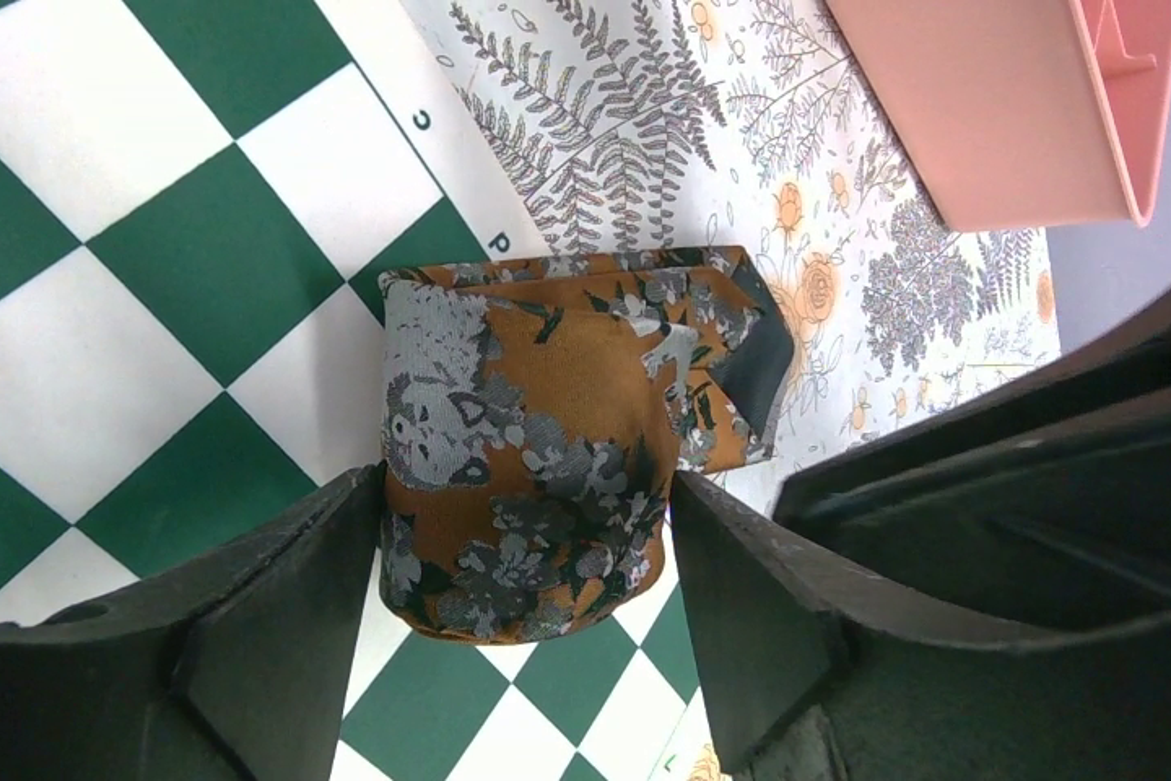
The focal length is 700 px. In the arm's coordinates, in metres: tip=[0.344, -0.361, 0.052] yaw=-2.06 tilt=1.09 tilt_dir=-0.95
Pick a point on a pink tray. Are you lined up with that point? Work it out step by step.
Pink tray: at (1018, 82)
Spot straight below the gripper: (521, 486)
Gap right in the image ≈ 0.242 m
Gap up in the image ≈ 0.157 m
Image right, in the arm's axes = (cos(yaw), sin(yaw)) = (cos(-2.06), sin(-2.06)) = (-0.470, -0.883)
Image up, in the arm's axes = (-sin(yaw), cos(yaw)) = (0.883, -0.470)
Move = gap right * image right + gap up * image up = 0.242 * (-0.470, -0.883) + 0.157 * (0.883, -0.470) = (0.025, -0.287) m
New position = tip + move = (0.344, -0.361) + (0.025, -0.287) = (0.369, -0.648) m
Distance to move = sqrt(0.025^2 + (-0.287)^2) = 0.288 m
Lined up (within 0.02 m)? 0.288 >= 0.02, so no
